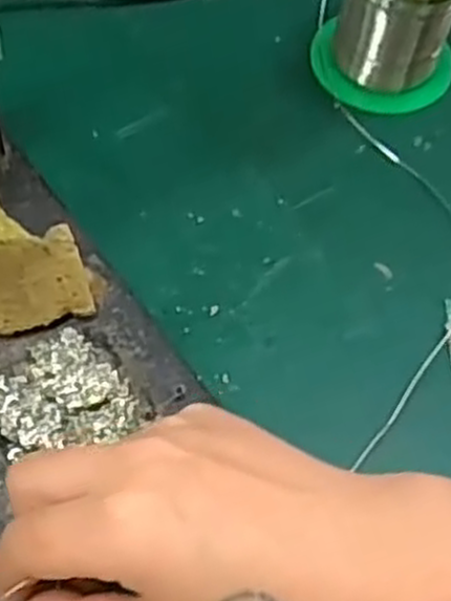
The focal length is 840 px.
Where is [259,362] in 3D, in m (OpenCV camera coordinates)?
(0.013, 0.025, 0.338)

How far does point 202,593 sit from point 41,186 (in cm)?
20.4

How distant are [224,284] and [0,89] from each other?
0.143m

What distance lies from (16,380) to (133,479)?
0.331 feet

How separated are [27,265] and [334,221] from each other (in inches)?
5.31

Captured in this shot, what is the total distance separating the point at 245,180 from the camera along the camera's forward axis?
15.27 inches

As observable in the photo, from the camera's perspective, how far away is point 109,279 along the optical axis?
33.9cm

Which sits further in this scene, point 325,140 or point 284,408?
point 325,140

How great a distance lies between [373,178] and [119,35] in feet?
0.478

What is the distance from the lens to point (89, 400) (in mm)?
306

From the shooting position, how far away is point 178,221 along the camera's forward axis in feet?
1.218

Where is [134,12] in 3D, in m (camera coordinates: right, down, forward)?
(-0.046, -0.142, 0.442)

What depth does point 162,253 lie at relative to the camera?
361mm

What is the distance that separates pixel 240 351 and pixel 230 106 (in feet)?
0.426

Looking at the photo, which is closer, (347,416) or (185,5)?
(347,416)

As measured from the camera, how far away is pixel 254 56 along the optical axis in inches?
16.81

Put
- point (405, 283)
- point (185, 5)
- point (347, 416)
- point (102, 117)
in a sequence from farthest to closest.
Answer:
point (185, 5) > point (102, 117) > point (405, 283) > point (347, 416)

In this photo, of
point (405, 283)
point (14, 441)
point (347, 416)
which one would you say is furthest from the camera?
point (405, 283)

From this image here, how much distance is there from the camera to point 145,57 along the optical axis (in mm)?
424

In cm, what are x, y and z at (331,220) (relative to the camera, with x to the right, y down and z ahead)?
(4.5, -3.3, 37.7)

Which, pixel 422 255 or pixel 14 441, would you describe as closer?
pixel 14 441

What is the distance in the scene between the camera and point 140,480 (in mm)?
225

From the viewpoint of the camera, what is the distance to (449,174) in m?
0.398
